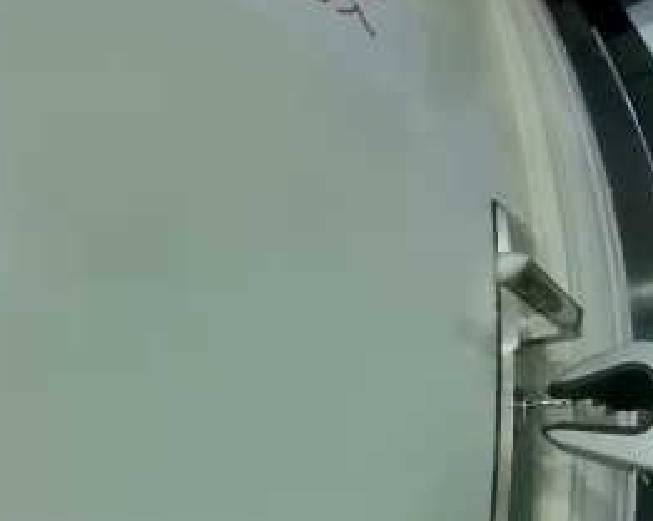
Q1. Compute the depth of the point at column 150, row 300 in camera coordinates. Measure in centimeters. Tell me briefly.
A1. About 15.9 cm from the camera.

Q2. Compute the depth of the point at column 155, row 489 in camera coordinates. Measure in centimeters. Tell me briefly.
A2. About 12.7 cm from the camera.

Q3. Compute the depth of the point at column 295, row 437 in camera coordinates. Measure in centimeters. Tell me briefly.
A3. About 17.2 cm from the camera.

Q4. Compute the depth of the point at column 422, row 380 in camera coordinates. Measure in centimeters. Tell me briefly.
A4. About 23.7 cm from the camera.

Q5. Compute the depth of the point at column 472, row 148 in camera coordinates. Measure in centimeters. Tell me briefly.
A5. About 39.2 cm from the camera.

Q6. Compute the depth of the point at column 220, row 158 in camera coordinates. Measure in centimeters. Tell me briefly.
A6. About 20.9 cm from the camera.

